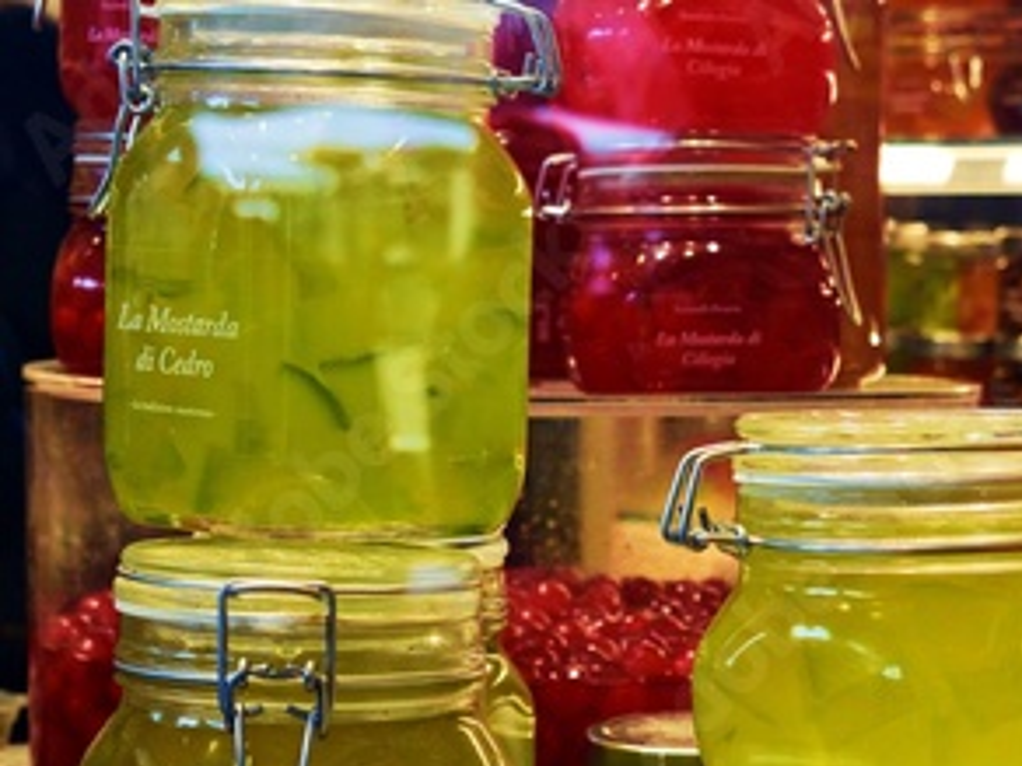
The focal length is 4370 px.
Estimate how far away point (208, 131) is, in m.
1.132
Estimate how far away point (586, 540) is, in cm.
139.3
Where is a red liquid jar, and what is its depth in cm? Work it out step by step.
Location: (705, 271)
Edge pixels: (568, 302), (838, 239)
Size in the image = √((838 − 568)² + (302 − 239)²) = 277 px
Actual size ≈ 8.5 cm
Distance from the camera = focal length × actual size ÷ size in the image = 4370 × 8.5 ÷ 277 = 134.1 cm
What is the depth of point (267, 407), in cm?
112.9
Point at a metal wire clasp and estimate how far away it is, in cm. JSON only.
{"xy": [274, 673], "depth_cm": 107.7}
